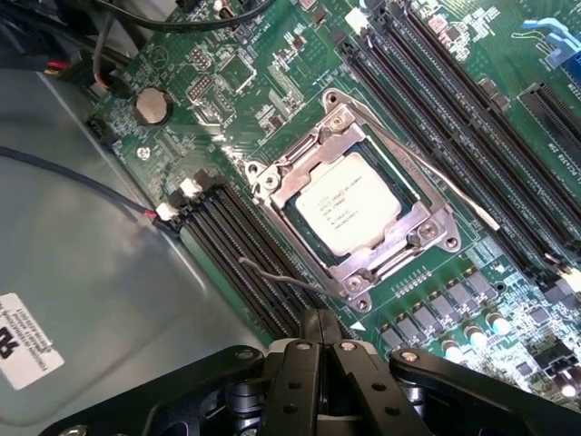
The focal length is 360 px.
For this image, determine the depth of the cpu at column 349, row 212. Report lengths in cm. approximately 18.0 centimetres
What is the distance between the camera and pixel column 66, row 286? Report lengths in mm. approximately 138 millimetres
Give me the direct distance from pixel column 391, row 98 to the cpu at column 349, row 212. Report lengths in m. approximately 0.058 metres
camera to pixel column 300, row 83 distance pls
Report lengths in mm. approximately 185 millimetres
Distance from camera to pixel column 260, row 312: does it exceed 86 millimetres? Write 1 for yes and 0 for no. 1
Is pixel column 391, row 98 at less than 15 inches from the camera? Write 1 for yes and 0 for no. 1
